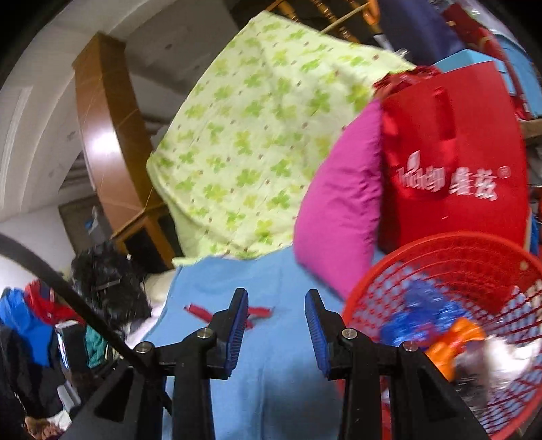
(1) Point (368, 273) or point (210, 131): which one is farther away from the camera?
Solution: Point (210, 131).
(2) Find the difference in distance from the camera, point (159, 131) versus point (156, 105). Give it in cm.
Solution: 95.0 cm.
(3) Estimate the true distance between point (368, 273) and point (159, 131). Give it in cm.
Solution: 470.9 cm.
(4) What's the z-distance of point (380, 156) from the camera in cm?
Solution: 32.9 cm.
